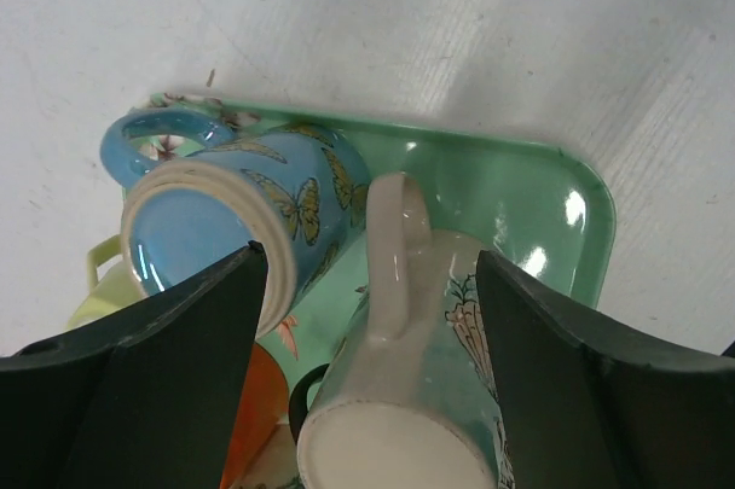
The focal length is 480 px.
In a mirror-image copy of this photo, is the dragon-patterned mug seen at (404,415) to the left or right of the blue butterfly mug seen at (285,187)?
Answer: Left
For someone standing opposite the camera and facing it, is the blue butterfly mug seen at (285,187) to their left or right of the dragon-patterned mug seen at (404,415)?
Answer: Right
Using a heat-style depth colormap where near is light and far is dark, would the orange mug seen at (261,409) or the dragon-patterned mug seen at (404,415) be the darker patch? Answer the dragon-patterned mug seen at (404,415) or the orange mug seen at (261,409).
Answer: The orange mug
